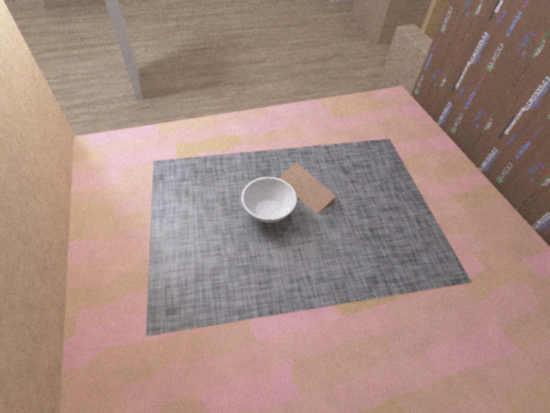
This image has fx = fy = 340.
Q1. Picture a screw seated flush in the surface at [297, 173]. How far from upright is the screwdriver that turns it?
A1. around 20°

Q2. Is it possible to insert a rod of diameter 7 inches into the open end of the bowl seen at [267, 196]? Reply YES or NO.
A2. NO

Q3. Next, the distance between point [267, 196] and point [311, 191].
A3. around 4 inches

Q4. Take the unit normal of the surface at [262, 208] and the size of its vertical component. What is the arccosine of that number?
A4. around 0°

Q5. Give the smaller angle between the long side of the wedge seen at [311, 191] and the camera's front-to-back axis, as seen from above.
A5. around 43°

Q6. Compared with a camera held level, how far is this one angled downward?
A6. around 52°

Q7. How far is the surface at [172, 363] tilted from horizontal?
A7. around 0°

